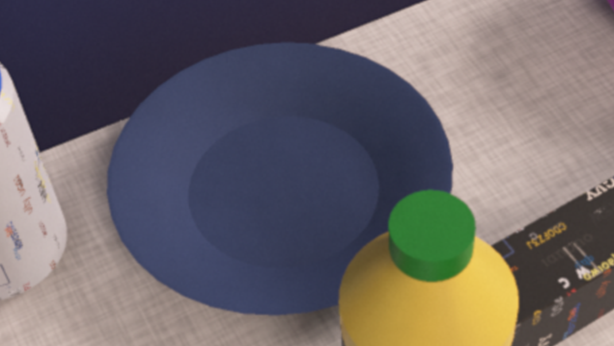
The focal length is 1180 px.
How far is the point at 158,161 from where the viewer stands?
60.7 cm

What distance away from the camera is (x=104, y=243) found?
0.592 m

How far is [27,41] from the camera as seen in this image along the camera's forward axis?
37.71 inches

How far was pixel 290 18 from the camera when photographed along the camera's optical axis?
1076 mm

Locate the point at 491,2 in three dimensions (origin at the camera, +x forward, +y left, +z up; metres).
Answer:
(0.682, -0.108, 0.100)

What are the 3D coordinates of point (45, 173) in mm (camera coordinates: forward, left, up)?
(555, 120, -1)

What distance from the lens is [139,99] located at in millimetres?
1062

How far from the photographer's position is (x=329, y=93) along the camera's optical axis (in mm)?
630

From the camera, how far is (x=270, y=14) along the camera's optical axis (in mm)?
1061

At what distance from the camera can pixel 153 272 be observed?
55.4 centimetres

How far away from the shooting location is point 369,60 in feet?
2.065
